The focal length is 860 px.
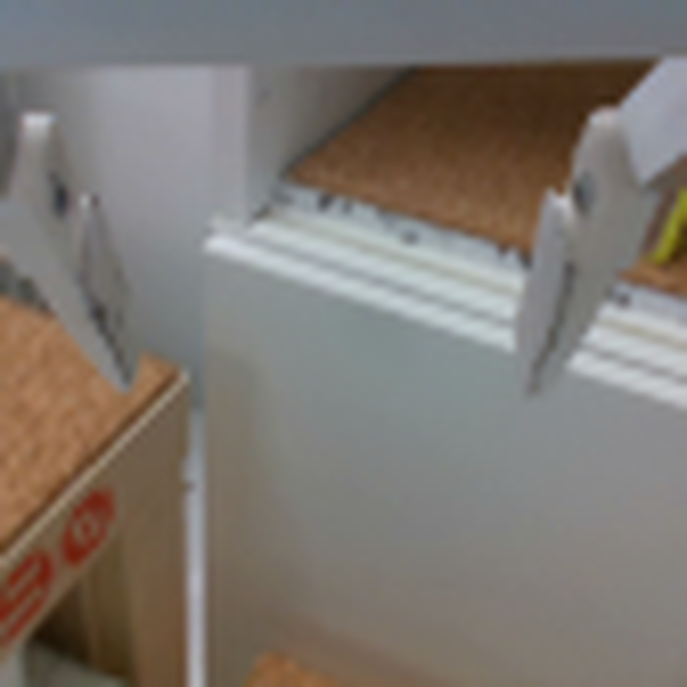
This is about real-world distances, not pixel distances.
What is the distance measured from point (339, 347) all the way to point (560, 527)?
0.112m

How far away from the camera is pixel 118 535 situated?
30.5cm

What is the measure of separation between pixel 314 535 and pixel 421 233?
15.7 centimetres

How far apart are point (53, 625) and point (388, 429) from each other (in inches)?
6.39

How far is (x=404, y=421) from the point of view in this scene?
13.53 inches

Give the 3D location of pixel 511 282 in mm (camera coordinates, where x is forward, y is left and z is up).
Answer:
(332, -61, 24)

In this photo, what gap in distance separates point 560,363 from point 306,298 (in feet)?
0.522

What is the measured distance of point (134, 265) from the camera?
844mm

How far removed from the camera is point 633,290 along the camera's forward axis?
12.62 inches

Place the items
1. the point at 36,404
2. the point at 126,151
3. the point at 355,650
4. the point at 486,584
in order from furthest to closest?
the point at 126,151 > the point at 355,650 > the point at 486,584 > the point at 36,404

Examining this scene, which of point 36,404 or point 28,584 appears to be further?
point 36,404

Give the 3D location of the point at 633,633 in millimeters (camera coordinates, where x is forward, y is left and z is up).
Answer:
(352, -114, -117)

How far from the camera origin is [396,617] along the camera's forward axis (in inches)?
16.33

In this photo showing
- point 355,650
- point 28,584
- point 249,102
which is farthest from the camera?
point 355,650

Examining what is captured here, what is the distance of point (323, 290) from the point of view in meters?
0.326

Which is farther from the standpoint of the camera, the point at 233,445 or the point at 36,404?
the point at 233,445

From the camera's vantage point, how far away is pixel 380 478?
36.7 centimetres

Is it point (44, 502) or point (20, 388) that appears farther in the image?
point (20, 388)

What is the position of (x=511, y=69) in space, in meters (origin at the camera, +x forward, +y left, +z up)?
(0.479, -0.088, 0.153)

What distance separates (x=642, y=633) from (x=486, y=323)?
0.481 feet

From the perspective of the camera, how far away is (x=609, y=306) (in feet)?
1.061

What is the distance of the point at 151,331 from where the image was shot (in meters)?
0.883

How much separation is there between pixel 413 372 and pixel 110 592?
5.65 inches
